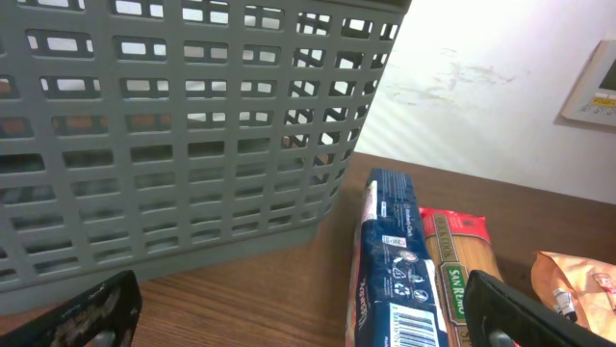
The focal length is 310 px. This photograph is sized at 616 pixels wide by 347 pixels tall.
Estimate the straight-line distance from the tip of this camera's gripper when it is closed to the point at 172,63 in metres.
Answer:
0.14

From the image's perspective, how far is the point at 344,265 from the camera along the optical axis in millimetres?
345

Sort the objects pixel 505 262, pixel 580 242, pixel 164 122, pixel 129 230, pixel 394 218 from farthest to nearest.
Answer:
pixel 580 242, pixel 505 262, pixel 394 218, pixel 129 230, pixel 164 122

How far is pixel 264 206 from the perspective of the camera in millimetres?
290

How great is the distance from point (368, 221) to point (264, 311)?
13.1cm

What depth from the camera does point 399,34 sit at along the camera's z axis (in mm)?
522

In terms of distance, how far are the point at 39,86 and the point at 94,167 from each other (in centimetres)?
5.7

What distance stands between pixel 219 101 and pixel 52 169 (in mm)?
108

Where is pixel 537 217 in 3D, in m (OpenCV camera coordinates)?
(0.377, 0.073, 0.502)

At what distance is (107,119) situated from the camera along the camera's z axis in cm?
18.0

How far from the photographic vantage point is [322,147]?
27.5cm

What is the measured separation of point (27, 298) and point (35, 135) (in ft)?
0.50

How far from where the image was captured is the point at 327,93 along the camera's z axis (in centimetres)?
24.0

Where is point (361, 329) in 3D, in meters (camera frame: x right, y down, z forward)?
(0.042, 0.118, 0.233)

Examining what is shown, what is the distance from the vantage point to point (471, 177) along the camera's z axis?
1.962ft

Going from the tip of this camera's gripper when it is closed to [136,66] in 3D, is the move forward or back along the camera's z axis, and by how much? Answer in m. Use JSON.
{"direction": "forward", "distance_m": 0.073}

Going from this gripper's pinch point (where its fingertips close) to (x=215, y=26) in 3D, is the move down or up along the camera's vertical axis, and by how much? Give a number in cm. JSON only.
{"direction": "up", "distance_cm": 11.6}

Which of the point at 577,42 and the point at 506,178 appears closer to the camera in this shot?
the point at 577,42

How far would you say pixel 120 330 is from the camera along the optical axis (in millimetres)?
82

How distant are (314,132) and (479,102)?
42.7 centimetres

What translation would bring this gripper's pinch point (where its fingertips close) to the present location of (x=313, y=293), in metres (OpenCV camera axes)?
(0.008, 0.084, 0.211)

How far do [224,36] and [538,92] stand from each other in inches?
22.22

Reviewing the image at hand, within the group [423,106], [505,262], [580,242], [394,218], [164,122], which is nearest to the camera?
[164,122]

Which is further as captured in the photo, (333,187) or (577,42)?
(577,42)

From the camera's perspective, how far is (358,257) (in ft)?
1.00

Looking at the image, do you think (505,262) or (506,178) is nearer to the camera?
(505,262)

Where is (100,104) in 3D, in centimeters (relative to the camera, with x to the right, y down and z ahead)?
(-11.4, -3.8, 17.3)
